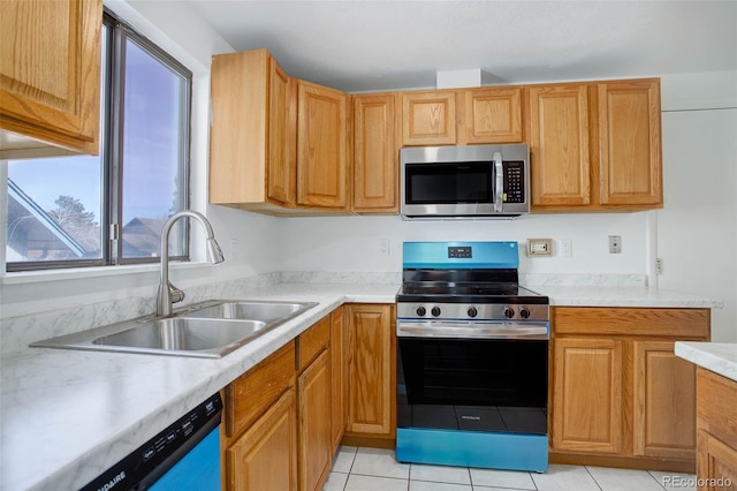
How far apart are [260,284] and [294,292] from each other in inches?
14.2

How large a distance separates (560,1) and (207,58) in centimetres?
178

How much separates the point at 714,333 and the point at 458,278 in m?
1.73

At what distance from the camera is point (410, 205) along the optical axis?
2.15m

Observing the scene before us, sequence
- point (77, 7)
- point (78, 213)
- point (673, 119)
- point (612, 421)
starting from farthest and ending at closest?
point (673, 119)
point (612, 421)
point (78, 213)
point (77, 7)

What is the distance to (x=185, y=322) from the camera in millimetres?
1354

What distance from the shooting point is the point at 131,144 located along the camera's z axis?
1.47 meters

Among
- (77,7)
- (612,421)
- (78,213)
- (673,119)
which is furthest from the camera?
(673,119)

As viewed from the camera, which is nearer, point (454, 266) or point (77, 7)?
point (77, 7)

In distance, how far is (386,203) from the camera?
2.24m

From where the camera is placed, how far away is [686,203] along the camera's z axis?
2332 mm

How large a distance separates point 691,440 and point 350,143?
2.49 m

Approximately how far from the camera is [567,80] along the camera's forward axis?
2.42m

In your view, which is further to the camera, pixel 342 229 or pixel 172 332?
pixel 342 229

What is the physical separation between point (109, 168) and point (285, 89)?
103cm

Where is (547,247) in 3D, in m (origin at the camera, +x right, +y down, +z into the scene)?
(1.24, 0.01, 2.40)

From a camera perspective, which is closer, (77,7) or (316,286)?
(77,7)

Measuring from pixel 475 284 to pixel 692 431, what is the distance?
1294mm

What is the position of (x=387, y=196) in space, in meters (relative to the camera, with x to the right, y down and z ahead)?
(0.12, -0.32, 2.24)

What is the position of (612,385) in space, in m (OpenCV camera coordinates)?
(1.28, 0.74, 1.83)

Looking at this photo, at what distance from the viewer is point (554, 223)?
242 centimetres

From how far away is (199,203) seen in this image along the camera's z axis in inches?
71.2

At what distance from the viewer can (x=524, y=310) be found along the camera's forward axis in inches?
72.7
